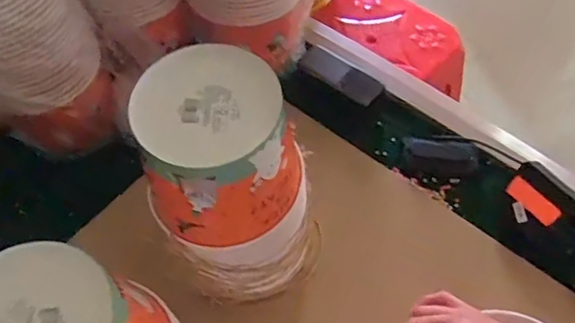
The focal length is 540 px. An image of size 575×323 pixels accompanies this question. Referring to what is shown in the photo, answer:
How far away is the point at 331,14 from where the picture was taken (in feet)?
3.658

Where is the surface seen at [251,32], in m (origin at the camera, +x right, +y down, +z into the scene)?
(-0.051, -0.182, 0.766)

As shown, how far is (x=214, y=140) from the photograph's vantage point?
0.449 metres

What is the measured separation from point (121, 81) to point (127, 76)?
0.010 m

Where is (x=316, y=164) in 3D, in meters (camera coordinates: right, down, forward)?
(0.039, 0.004, 0.745)

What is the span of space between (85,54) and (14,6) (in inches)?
4.18

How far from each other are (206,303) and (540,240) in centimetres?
42.3

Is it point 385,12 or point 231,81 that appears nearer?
point 231,81

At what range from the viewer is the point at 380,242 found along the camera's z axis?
0.699 metres

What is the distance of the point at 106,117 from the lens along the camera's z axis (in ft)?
2.469

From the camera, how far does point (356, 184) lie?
2.418ft

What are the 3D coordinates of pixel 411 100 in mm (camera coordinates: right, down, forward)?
(179, -88, 789)

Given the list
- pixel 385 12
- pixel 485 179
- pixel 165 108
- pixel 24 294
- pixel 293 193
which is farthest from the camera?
pixel 385 12

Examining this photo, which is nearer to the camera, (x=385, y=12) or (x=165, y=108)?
(x=165, y=108)

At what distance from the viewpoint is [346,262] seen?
68.8 centimetres

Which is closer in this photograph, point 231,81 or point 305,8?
point 231,81

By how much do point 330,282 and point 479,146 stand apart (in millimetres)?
277

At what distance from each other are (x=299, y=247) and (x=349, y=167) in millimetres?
168

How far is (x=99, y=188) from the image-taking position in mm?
785

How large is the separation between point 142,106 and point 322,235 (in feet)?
1.084

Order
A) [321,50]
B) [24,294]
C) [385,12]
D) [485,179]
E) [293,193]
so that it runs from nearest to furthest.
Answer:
[24,294], [293,193], [485,179], [321,50], [385,12]

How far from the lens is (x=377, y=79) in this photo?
794mm

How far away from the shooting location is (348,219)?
71.3 cm
